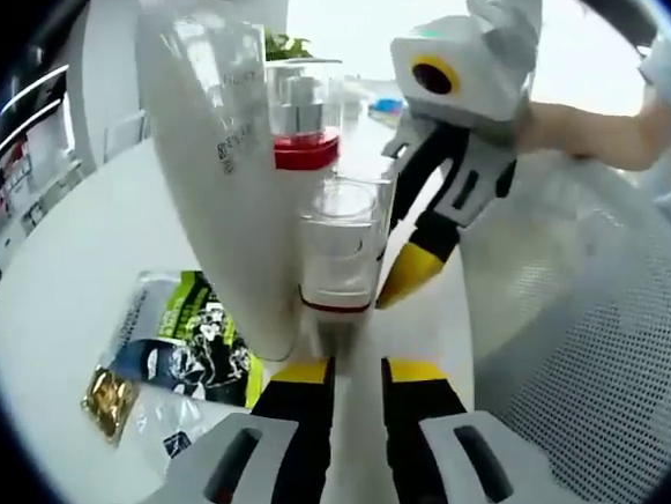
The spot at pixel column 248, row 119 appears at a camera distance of 2.5 in.
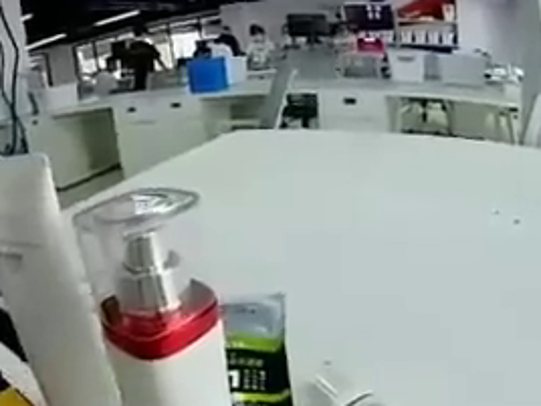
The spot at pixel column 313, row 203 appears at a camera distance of 24.4 in.
